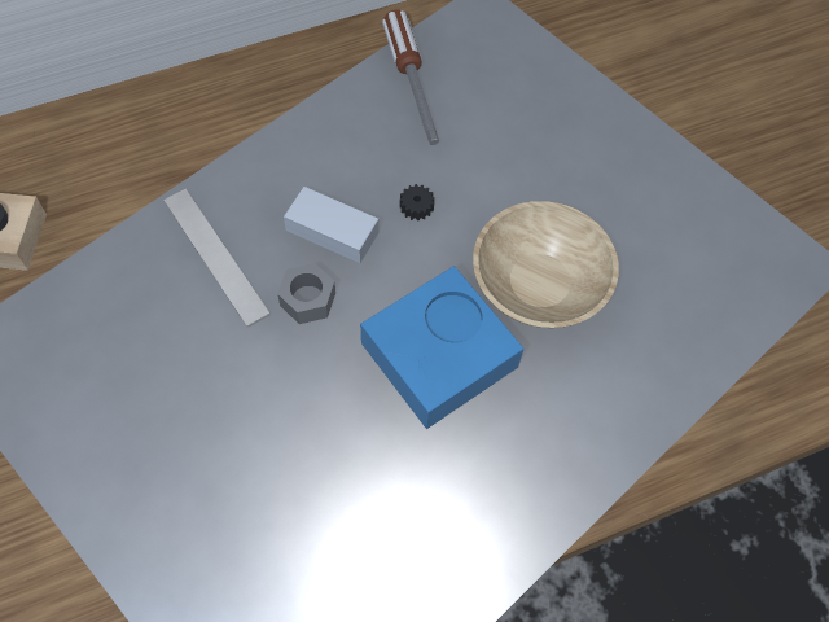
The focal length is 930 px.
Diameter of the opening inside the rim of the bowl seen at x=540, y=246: 10.3 centimetres
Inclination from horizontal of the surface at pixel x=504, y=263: 37 deg
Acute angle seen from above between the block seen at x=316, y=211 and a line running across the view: 26 deg
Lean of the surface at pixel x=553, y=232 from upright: 48 deg
